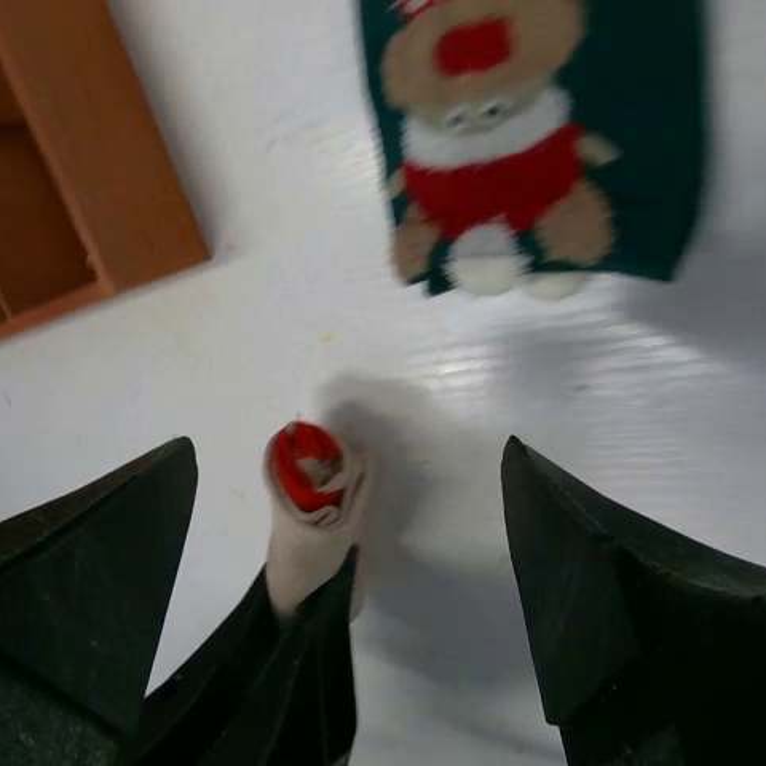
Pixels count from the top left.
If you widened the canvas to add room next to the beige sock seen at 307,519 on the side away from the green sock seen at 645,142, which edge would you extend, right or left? Left
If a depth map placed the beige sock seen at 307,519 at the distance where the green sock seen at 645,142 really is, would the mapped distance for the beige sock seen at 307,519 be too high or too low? Too low
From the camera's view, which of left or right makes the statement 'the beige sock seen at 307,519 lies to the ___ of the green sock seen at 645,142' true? Left
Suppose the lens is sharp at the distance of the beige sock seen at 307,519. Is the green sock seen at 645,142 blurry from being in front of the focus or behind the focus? In front of the focus
